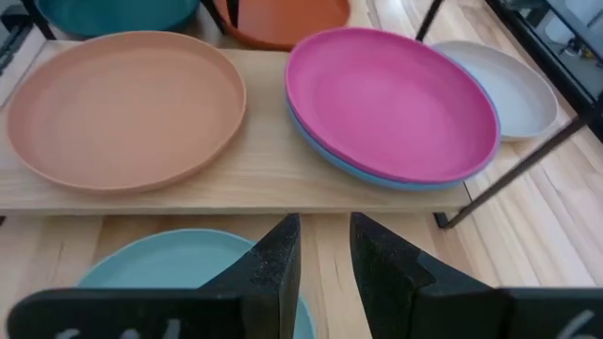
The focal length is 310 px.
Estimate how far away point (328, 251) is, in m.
0.267
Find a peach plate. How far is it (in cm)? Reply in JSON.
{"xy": [123, 104], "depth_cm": 26.9}
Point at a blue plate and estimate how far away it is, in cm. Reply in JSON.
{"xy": [379, 180], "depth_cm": 22.7}
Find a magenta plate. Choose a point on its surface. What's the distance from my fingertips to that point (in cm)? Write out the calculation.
Where the fingertips would meet: pixel (329, 223), depth ≈ 10.9 cm
Magenta plate: pixel (391, 98), depth ≈ 30.2 cm
Forward = object depth - fingertip depth = 30.2 - 10.9 = 19.3 cm
Right of the fingertips ≈ 8.0 cm
Down from the fingertips ≈ -9.1 cm
Distance = sqrt(forward^2 + right^2 + down^2) = sqrt(19.3^2 + 8.0^2 + (-9.1)^2) = 22.8 cm
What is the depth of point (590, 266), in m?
0.290
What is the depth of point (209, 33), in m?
0.418
